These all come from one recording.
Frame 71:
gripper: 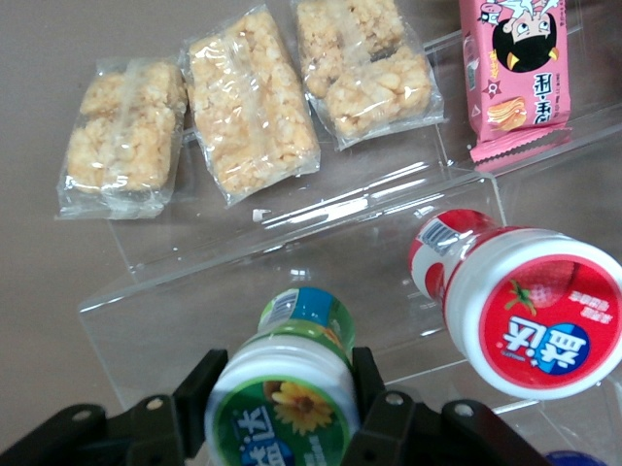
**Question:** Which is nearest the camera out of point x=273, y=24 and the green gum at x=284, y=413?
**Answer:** The closer one is the green gum at x=284, y=413.

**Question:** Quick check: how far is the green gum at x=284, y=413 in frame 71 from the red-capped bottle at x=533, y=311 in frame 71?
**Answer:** Estimated: 8.4 cm.

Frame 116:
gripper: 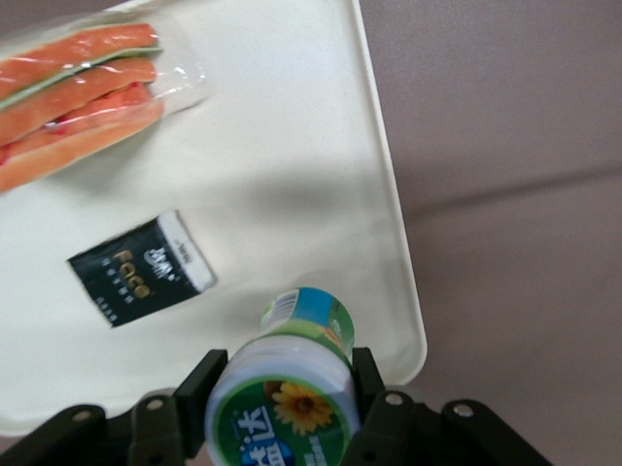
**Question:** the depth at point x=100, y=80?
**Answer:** Roughly 17.8 cm from the viewpoint.

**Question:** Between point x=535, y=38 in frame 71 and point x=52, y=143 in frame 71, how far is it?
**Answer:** I'd say 32.3 cm.

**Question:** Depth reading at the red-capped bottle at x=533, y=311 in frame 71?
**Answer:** Its depth is about 11.5 cm.

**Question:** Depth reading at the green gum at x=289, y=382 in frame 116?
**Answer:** I'd estimate 11.8 cm.

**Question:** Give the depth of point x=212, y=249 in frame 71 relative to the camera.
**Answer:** 28.4 cm or so.

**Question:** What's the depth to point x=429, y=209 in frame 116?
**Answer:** Looks like 22.4 cm.

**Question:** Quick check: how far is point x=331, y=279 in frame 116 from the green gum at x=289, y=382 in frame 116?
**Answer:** About 12.8 cm, straight-line.

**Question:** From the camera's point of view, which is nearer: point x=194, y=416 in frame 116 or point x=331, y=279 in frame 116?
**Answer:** Point x=194, y=416 in frame 116 is closest.

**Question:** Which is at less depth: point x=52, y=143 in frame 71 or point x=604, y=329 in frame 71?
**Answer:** That would be point x=604, y=329 in frame 71.

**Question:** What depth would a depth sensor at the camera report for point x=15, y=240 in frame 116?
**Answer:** Maybe 26.1 cm.

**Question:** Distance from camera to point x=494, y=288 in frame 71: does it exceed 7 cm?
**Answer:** yes

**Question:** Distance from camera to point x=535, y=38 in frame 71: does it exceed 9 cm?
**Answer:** yes

